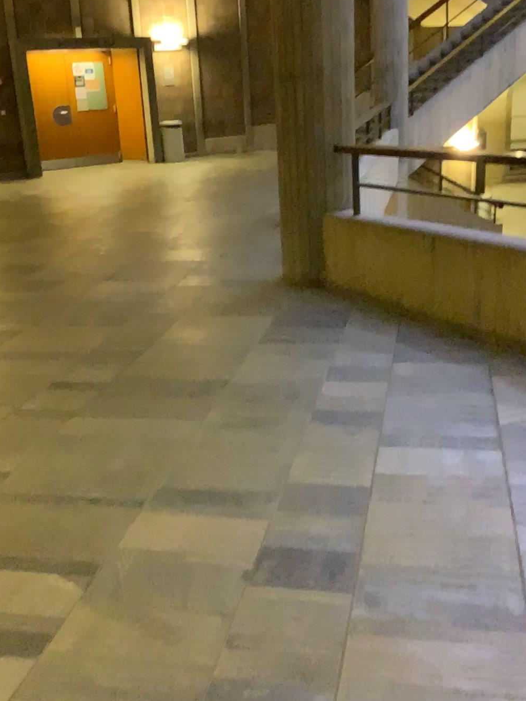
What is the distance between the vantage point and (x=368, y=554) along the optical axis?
2.51 m

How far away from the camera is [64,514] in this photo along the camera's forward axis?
9.34 ft

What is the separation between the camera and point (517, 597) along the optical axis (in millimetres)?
2257

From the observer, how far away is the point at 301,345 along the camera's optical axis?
14.8 feet

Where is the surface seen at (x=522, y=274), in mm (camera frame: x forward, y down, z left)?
(4138, -373, -1272)

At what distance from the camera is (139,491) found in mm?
2989

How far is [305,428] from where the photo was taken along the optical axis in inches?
136

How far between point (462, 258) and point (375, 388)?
1104 mm

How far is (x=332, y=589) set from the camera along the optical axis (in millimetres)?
2353

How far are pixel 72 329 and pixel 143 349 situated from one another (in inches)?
24.3

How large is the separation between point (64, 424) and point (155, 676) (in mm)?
1725

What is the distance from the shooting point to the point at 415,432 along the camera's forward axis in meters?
3.34

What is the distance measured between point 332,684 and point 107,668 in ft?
1.81

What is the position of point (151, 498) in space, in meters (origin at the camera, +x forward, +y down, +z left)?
(2.93, 0.52, 0.39)

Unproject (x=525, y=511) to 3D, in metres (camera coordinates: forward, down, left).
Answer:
(2.70, 0.51, -0.84)

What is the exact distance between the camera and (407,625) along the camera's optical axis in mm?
2175
